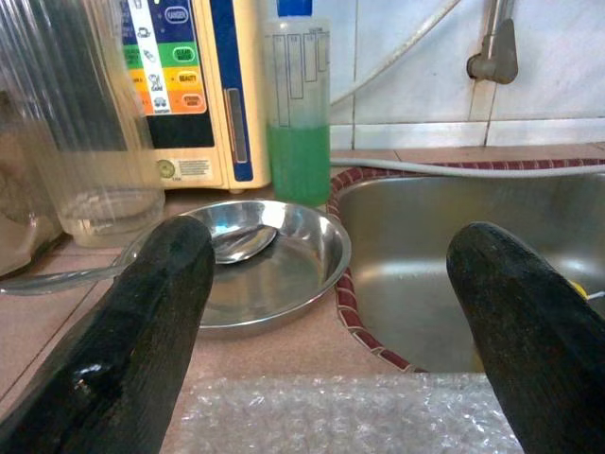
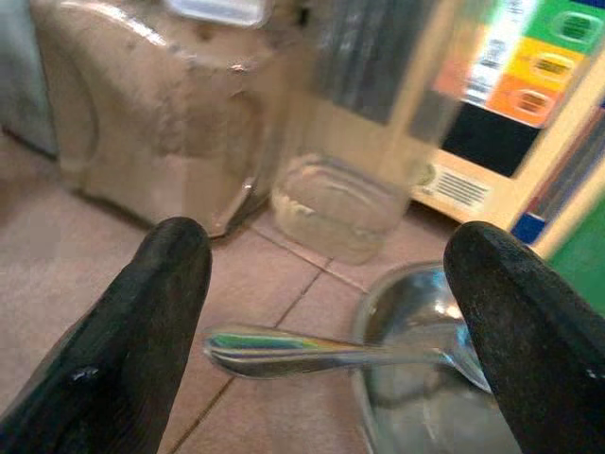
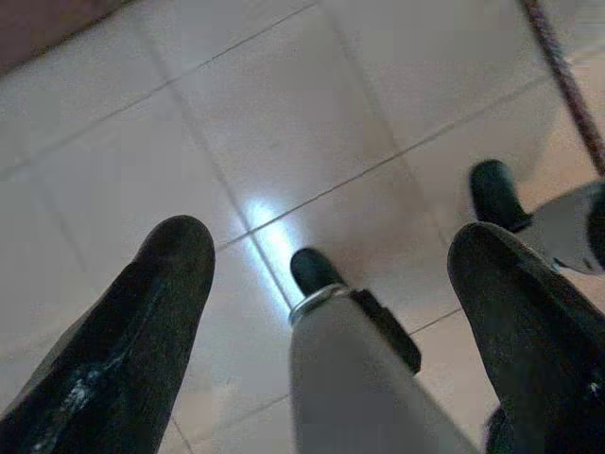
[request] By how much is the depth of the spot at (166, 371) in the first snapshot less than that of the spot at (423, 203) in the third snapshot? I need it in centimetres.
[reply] 58.2
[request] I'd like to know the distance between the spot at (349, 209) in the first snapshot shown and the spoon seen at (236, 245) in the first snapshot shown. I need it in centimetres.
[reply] 18.1
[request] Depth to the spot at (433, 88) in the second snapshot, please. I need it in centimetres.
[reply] 19.6
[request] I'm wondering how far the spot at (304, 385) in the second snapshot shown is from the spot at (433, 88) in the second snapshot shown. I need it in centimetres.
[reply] 15.9
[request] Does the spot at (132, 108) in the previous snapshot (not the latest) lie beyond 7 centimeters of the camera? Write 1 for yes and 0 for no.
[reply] 1
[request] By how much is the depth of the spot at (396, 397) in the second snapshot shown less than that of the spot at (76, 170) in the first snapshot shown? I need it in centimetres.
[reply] 14.0
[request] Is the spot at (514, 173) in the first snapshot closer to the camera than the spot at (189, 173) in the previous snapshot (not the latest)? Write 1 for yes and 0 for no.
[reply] 0
